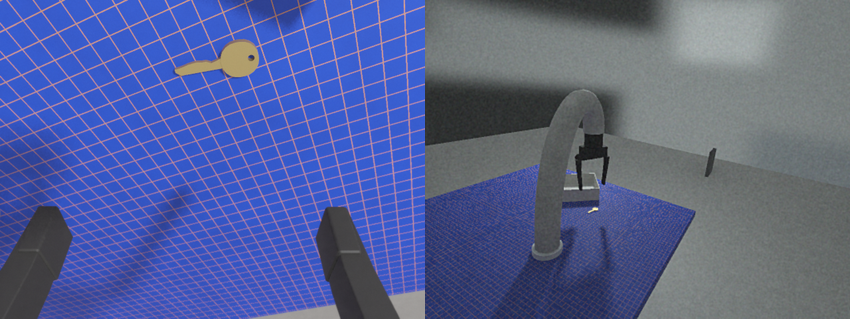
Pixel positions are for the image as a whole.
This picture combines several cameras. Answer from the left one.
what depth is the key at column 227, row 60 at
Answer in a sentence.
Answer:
The distance from the camera to the key at column 227, row 60 is 20.4 cm.
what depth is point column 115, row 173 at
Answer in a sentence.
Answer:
The distance from the camera to point column 115, row 173 is 27.5 cm.
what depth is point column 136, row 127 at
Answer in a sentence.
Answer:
The distance from the camera to point column 136, row 127 is 24.3 cm.
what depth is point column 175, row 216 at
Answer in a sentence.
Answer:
The distance from the camera to point column 175, row 216 is 31.4 cm.
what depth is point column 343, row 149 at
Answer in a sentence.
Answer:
The distance from the camera to point column 343, row 149 is 25.7 cm.
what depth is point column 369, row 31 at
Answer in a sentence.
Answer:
The distance from the camera to point column 369, row 31 is 19.5 cm.
